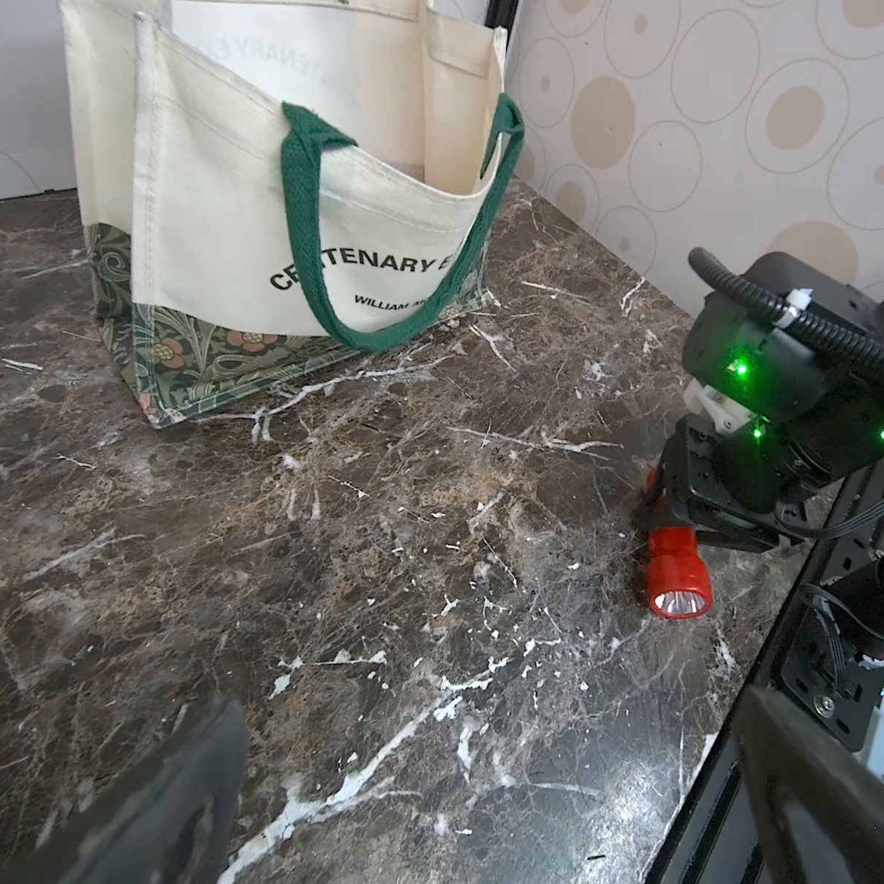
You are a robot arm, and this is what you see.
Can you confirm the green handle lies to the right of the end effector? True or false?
false
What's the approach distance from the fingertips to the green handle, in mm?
204 mm forward.
